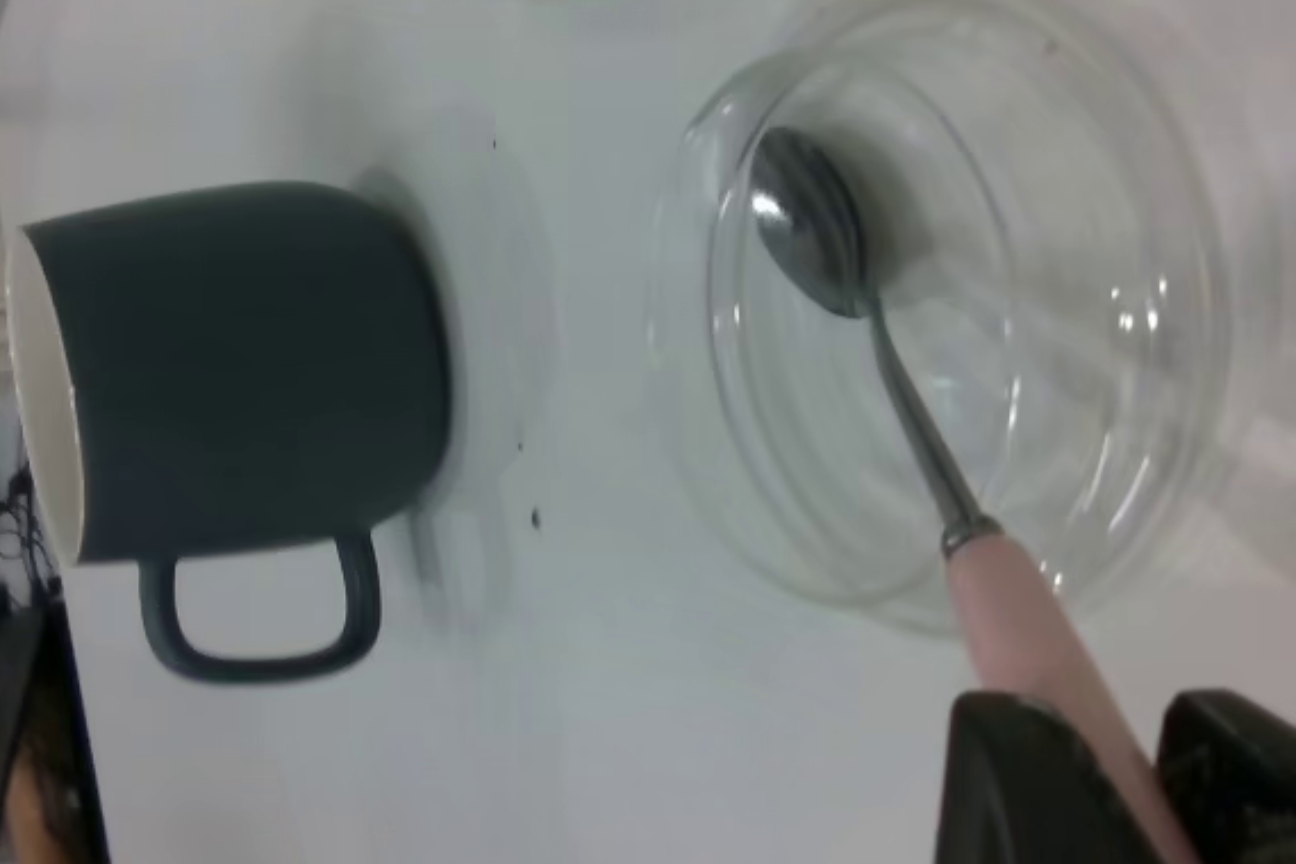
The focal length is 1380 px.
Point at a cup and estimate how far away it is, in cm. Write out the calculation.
Position in the image: (233, 349)
Edge pixels: (204, 192), (279, 680)
Size in the image = √((279 − 204)² + (680 − 192)²) = 494 px
Physical size ≈ 12.0 cm
Distance from the camera = focal length × physical size / size in the image = 1380 × 12.0 / 494 = 33.5 cm
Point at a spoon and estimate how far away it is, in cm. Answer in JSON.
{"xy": [1026, 646], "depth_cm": 13.1}
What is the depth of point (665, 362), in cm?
25.6
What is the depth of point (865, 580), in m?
0.219
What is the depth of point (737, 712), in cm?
25.5
